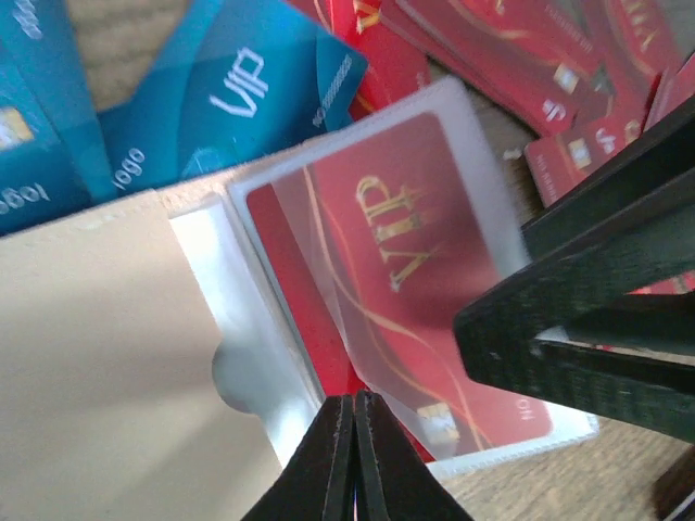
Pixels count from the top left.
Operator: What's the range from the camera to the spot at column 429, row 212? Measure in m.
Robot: 0.103m
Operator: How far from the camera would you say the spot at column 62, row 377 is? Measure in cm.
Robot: 9.5cm
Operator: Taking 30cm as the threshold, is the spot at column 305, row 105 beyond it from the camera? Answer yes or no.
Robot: no
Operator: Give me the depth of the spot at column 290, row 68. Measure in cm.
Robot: 13.1cm
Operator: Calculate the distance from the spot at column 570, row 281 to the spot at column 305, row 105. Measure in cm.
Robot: 9.4cm
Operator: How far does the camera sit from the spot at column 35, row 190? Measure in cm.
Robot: 10.3cm
